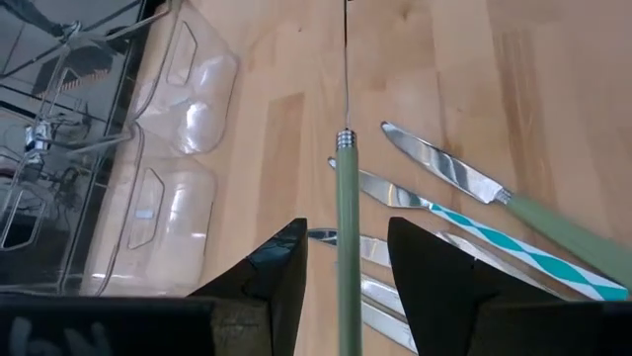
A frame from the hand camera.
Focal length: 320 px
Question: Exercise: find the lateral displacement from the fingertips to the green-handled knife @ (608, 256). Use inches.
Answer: 6.4 inches to the right

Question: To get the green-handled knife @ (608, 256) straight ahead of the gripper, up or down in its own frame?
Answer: down

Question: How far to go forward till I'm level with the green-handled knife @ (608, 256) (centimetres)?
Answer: 6.5 centimetres

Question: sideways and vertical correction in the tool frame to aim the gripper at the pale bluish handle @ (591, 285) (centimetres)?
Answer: 14.7 centimetres to the right, 6.4 centimetres down

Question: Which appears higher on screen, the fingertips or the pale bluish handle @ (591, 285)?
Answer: the fingertips

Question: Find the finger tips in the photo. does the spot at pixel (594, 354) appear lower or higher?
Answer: lower

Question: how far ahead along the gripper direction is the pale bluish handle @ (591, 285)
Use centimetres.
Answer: 5.5 centimetres

